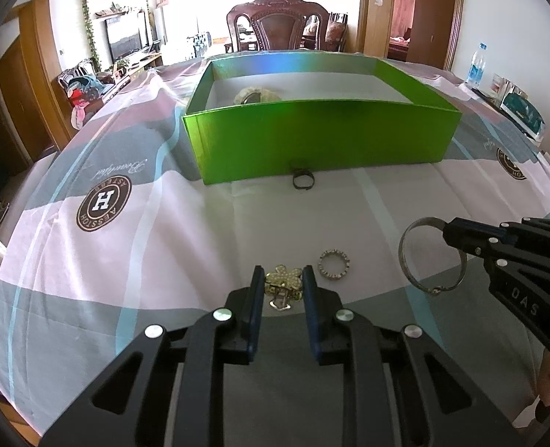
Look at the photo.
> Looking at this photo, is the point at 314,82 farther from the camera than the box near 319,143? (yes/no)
Yes
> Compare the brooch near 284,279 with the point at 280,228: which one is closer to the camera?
The brooch near 284,279
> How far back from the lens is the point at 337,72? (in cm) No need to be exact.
Approx. 30 centimetres
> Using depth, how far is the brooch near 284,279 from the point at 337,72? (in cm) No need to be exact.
Approx. 34 centimetres
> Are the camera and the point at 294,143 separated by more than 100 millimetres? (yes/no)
Yes
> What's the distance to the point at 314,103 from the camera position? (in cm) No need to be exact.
Approx. 15 centimetres
